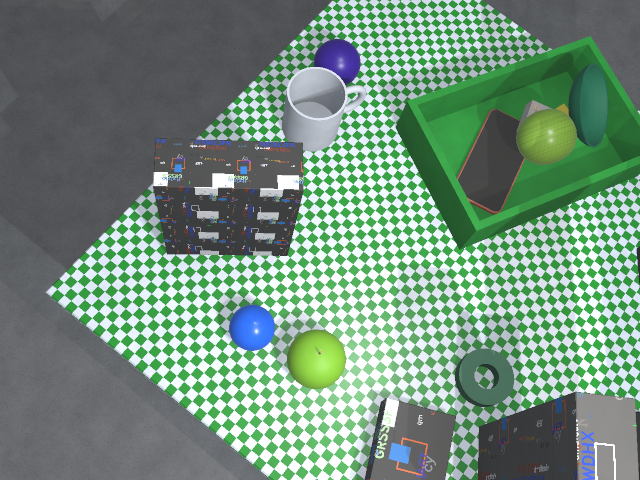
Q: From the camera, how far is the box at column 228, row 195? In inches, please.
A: Approximately 32.4 inches.
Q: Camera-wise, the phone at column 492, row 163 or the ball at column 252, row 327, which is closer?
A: The ball.
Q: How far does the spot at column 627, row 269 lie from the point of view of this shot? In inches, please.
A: Close to 42.2 inches.
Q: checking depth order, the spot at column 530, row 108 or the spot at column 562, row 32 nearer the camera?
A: The spot at column 530, row 108 is closer.
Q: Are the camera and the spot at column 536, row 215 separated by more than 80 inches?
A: nope
